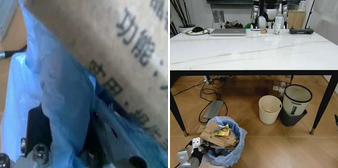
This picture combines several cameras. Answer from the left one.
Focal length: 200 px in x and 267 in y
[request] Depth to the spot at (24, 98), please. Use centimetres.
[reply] It's about 12.3 cm away.
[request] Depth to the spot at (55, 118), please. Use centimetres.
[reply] It's about 9.5 cm away.
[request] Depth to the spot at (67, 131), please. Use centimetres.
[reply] It's about 9.6 cm away.
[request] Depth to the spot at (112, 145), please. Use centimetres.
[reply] It's about 9.7 cm away.
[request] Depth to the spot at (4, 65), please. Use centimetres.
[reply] It's about 49.4 cm away.
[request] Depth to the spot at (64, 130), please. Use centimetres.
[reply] It's about 9.5 cm away.
